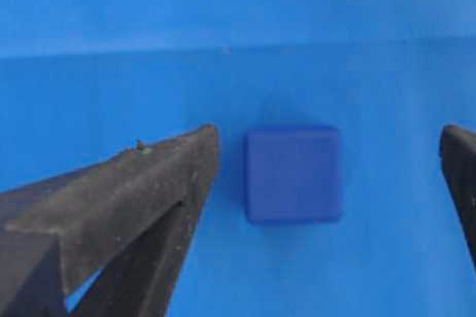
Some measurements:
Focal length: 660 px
> To grasp the blue block, what opening width is needed? Measure in mm. Answer in a sentence.
The width of the blue block is 40 mm.
